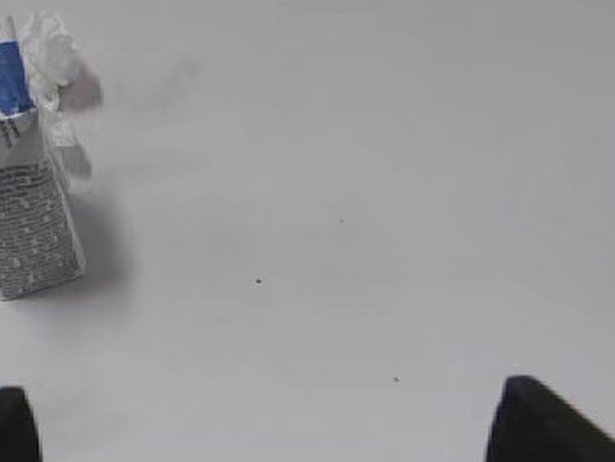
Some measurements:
Prompt: Based on this photo, what's the distance between pixel [316, 297] and pixel [182, 438]?
a: 0.089 meters
b: 0.046 meters
c: 0.024 meters
Response: a

Prompt: Based on this photo, what's the distance between pixel [6, 295] and pixel [487, 67]?
a: 0.286 meters
b: 0.191 meters
Response: a

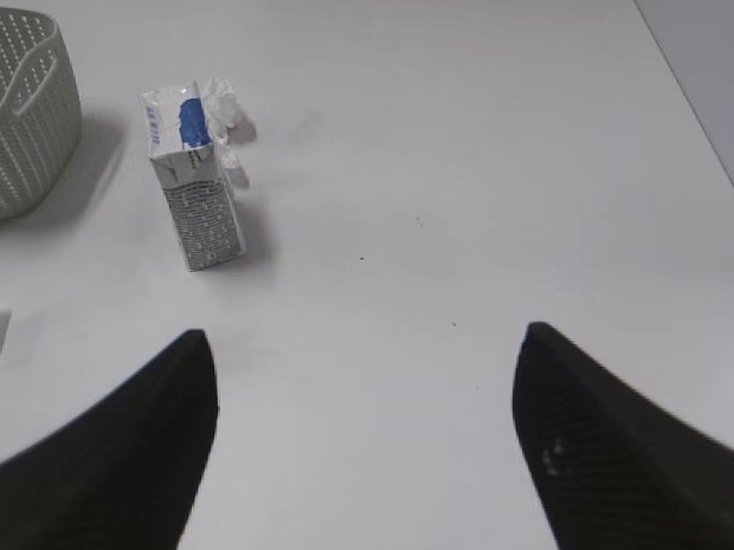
Prompt: Based on this photo, what's the distance between pixel [92, 111] and pixel [477, 140]?
a: 1.570 meters
b: 0.716 meters
c: 0.326 meters
d: 0.149 meters
Response: c

Prompt: Based on this photo, what's the distance between pixel [34, 19] and pixel [353, 343]?
a: 0.319 meters
b: 0.213 meters
c: 0.477 meters
Response: a

